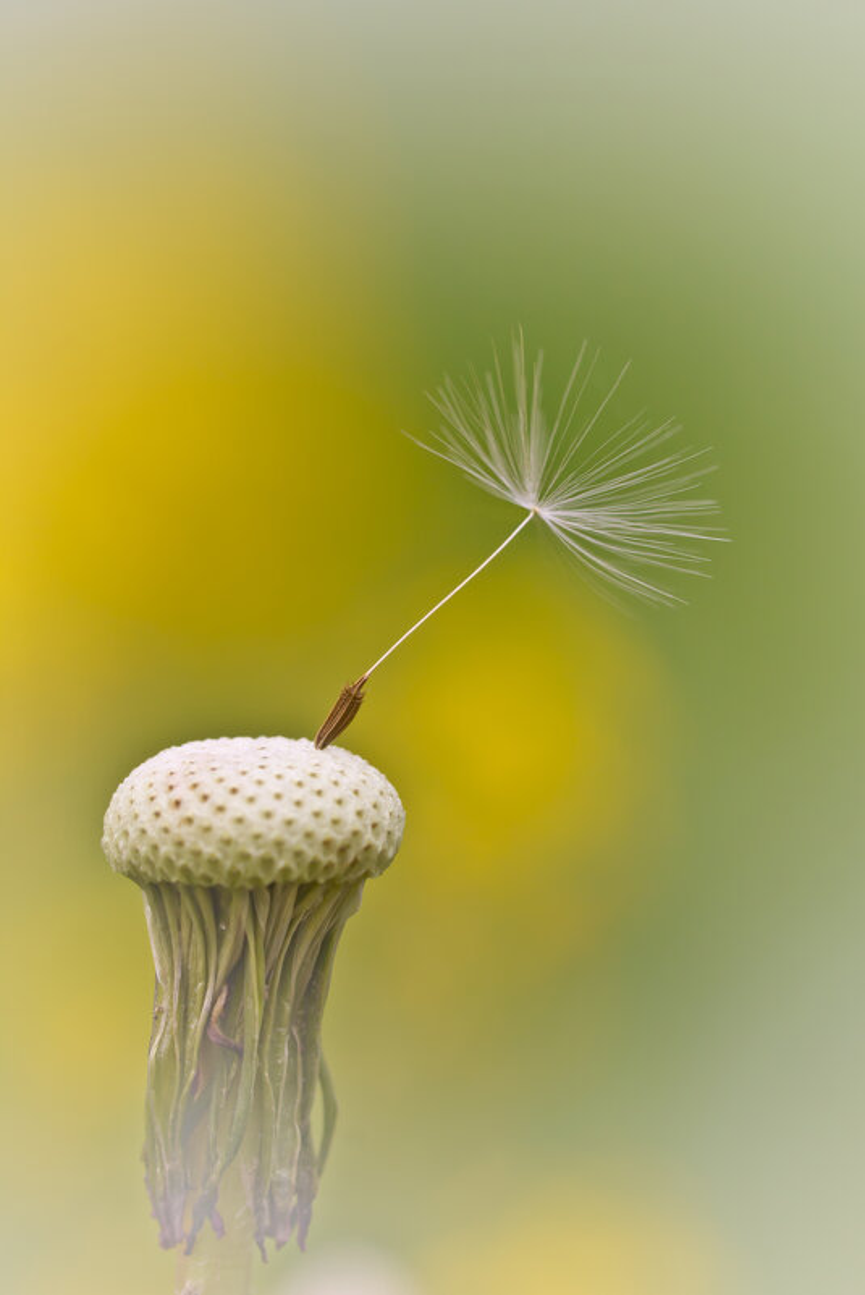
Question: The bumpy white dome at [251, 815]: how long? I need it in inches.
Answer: 0.4 inches.

